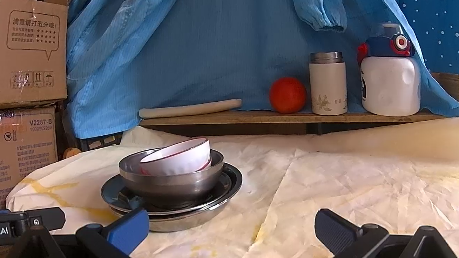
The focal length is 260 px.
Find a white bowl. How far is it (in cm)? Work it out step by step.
Position in the image: (188, 156)
Edge pixels: (141, 170), (210, 150)
Size in pixels = √((210 − 141)² + (170 − 150)²) = 72 px
Physical size ≈ 8.2 cm
Distance = focal length × physical size / size in pixels = 260 × 8.2 / 72 = 29.6 cm
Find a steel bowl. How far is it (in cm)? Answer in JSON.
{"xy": [173, 191], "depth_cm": 26.0}
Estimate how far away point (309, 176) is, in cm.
35.2
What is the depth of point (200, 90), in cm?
58.5
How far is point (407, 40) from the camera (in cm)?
32.0
